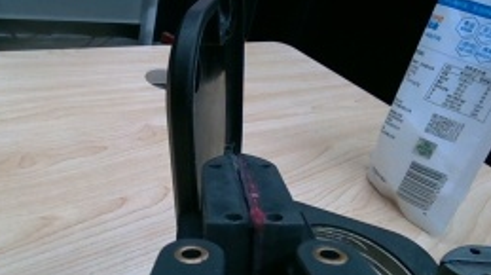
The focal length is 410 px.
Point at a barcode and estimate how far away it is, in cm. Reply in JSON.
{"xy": [421, 181], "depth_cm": 30.0}
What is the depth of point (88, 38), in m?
1.716
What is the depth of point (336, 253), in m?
0.074
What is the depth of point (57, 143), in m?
0.304
